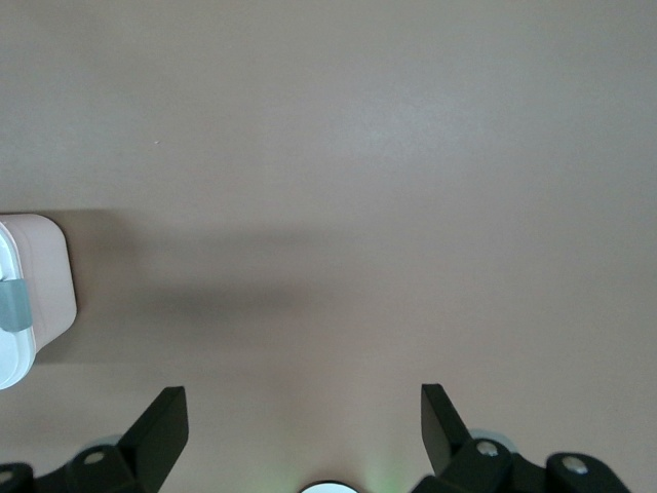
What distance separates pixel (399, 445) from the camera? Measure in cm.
69.3
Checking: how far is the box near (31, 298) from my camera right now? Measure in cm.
51.9
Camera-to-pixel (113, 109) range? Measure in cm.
59.1
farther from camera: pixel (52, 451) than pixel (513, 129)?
Yes.
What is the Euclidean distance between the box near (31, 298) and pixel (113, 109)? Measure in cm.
29.2
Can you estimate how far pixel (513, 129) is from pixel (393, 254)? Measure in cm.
25.6
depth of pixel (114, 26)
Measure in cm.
56.8
